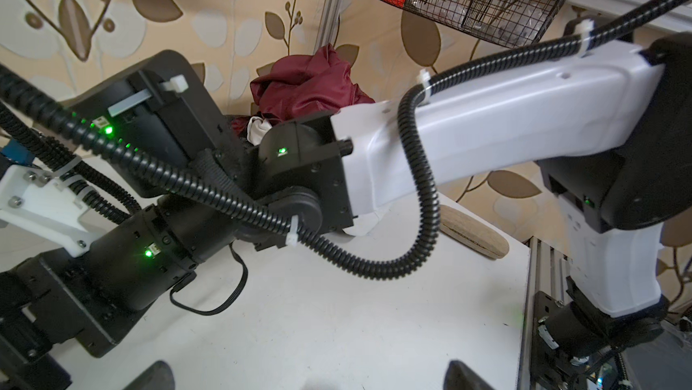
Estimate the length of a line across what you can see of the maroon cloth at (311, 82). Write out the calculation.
Physical span ≈ 19.2 cm
Edge pixels: (254, 98), (350, 73)
Span in the image = √((350 - 254)² + (98 - 73)²) = 99 px
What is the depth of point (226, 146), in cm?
16.5
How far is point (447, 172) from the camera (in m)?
0.176
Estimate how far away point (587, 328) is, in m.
0.376
